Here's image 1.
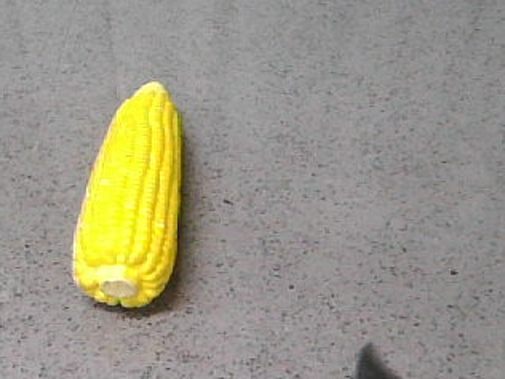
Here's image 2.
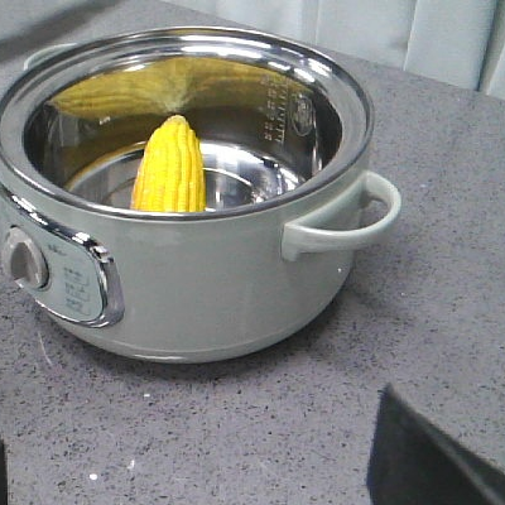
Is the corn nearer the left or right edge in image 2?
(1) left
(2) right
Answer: 1
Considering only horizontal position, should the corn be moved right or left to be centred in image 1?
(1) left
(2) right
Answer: 2
